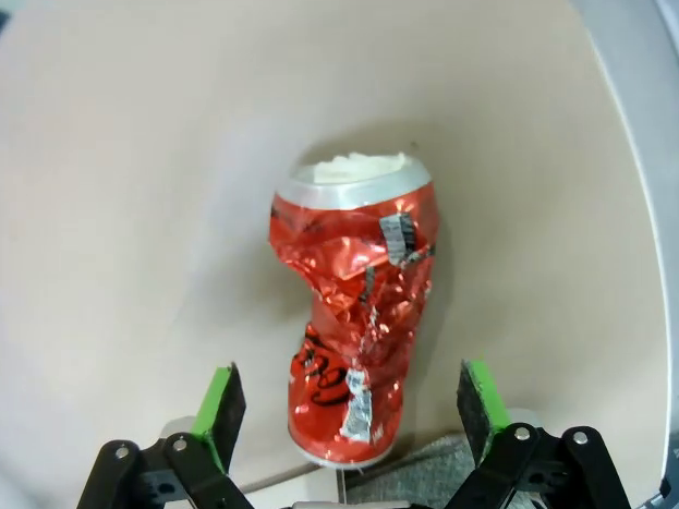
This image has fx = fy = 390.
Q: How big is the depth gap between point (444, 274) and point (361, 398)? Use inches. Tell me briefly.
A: Just about 1.0 inches.
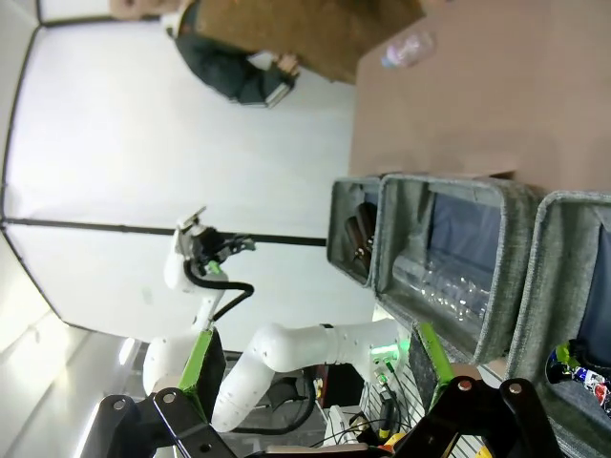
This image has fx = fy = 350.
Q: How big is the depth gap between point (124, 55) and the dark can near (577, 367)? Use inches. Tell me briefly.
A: Just about 35.9 inches.
